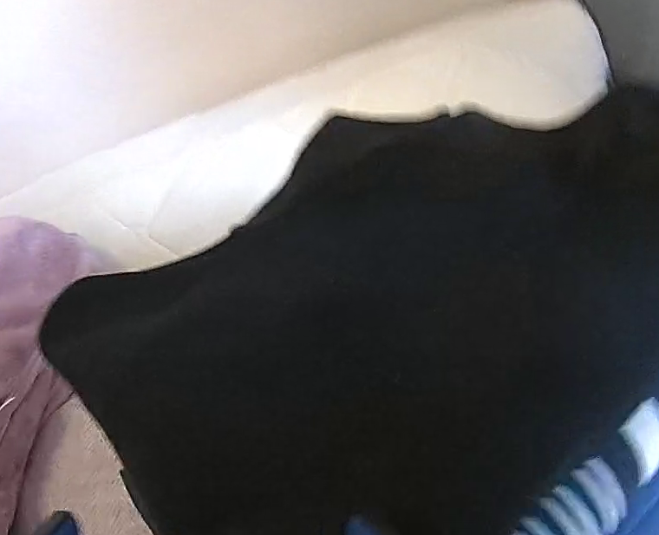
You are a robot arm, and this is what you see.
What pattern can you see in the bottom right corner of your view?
There are pale stripes against a dark and blue background there.
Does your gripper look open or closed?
It looks open, with its two dark blue tips apart at the bottom edge of the view.
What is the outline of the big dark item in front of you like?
Irregular, with wavy edges
distance from the point at column 439, row 440 to the point at column 639, row 345, in centimetres? Round it.
7 centimeters
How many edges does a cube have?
Twelve
Let me know the depth of the black garment located at column 402, row 335. (in centimetres) Round it.
19 centimeters
What's the spatial distance between the black garment located at column 402, row 335 and the spot located at column 652, row 456, in centimetres? Round it.
10 centimeters
Can you tell how far the point at column 639, row 345 is from the camera, in centimetres? Round it.
18 centimeters
